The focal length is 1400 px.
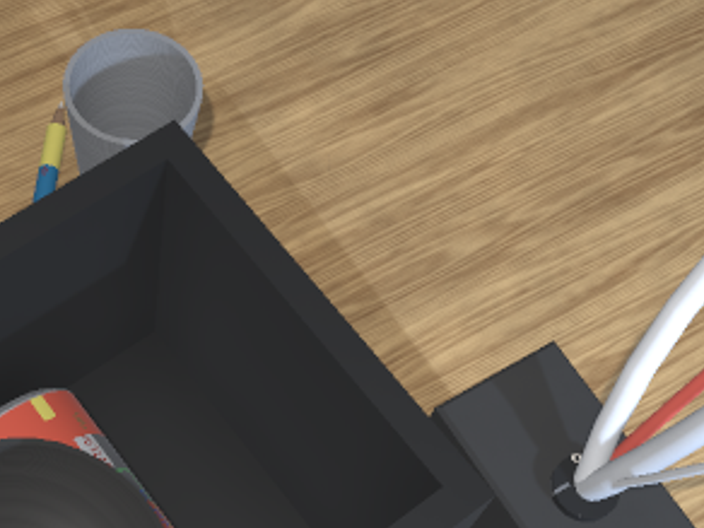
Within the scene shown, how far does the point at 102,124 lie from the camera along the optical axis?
713 mm

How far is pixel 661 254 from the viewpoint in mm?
787

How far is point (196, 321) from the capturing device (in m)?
0.651

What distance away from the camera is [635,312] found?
768mm

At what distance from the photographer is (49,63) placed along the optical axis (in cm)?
78.5
